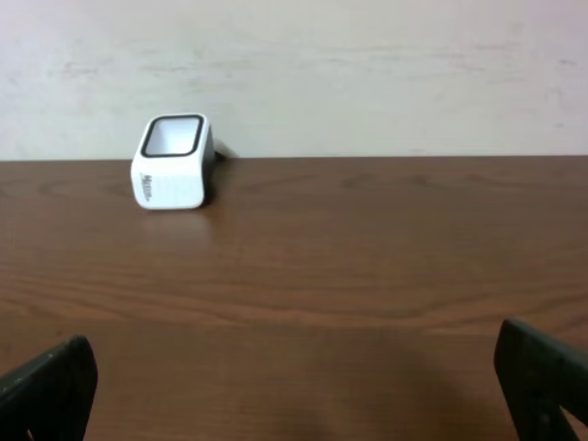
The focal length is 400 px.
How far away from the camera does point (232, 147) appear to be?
23.93 inches

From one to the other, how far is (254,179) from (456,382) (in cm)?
36.6

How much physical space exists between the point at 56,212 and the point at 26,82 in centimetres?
23.8

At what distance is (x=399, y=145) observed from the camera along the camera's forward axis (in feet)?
1.908

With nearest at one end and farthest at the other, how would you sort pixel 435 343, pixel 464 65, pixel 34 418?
pixel 34 418 → pixel 435 343 → pixel 464 65

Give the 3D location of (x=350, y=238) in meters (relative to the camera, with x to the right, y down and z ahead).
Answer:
(0.060, 0.019, 0.423)

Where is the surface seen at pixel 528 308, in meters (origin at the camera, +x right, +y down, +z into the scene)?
(0.192, 0.072, 0.328)

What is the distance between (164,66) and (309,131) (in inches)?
8.79

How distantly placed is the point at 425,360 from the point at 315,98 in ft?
1.269

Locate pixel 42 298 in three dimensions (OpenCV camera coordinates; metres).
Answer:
(-0.233, 0.072, 0.360)

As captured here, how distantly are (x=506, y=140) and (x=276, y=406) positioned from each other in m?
0.492

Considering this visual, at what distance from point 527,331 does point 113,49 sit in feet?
2.003

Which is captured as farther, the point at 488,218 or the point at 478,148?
the point at 478,148

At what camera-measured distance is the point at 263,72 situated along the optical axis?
0.544 metres

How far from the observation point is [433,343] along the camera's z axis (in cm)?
30.1

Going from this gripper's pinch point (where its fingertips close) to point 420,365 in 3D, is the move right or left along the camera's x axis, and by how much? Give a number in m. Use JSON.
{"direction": "right", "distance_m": 0.093}

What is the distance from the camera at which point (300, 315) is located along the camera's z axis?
0.332 metres

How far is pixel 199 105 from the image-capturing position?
1.893 ft

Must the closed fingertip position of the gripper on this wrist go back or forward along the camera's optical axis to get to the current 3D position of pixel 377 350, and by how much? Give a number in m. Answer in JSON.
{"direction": "forward", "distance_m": 0.202}

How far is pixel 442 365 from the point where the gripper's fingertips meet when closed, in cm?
22.9

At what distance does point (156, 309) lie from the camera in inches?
13.53

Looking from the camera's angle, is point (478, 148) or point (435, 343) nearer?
point (435, 343)

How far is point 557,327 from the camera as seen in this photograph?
31.0 cm

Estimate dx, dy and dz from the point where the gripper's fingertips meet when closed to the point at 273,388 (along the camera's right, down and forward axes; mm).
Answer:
(-12, 82, 179)

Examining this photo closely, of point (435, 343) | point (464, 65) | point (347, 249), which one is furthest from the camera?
point (464, 65)

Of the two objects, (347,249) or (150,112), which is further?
(150,112)

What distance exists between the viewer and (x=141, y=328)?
0.325 m
